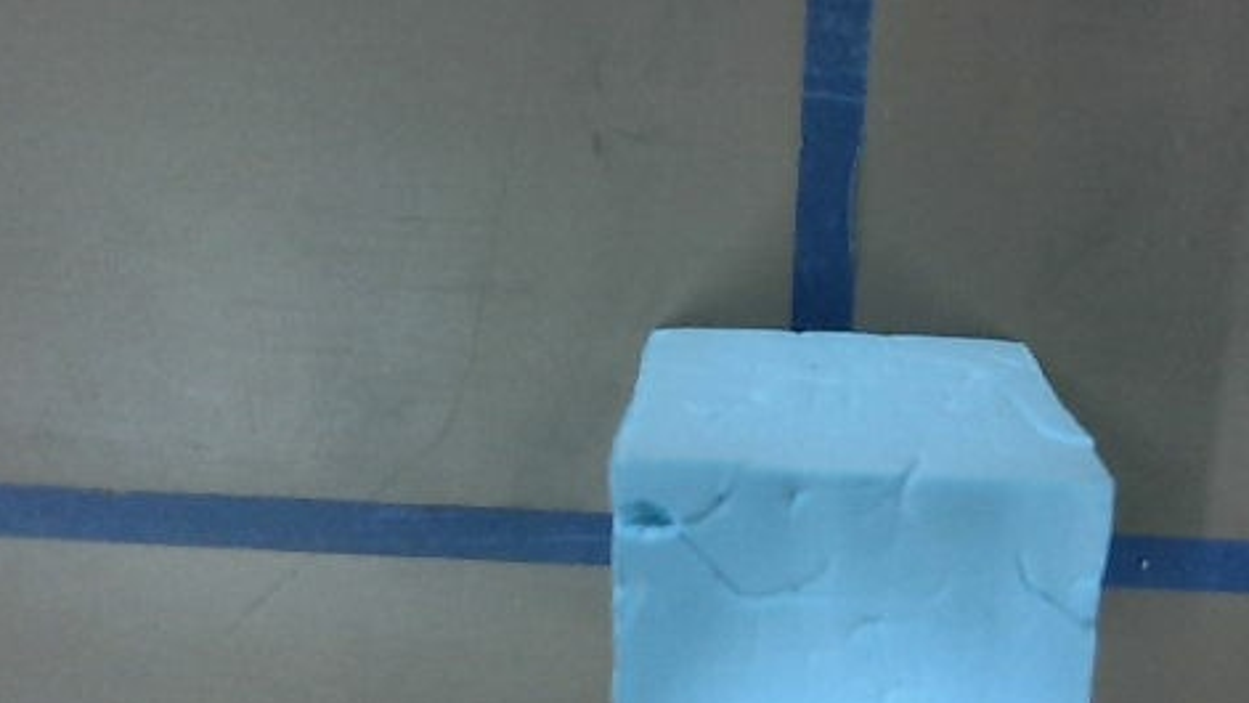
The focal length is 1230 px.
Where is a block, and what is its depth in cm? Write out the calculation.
Location: (863, 521)
Opposite edges: (616, 611), (1093, 628)
Apparent size = sqrt((1093 - 616)**2 + (628 - 611)**2) = 477 px
Physical size ~ 5.7 cm
Depth = focal length * physical size / apparent size = 1230 * 5.7 / 477 = 14.7 cm
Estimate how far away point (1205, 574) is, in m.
0.213
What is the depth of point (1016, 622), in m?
0.147
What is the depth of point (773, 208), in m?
0.195
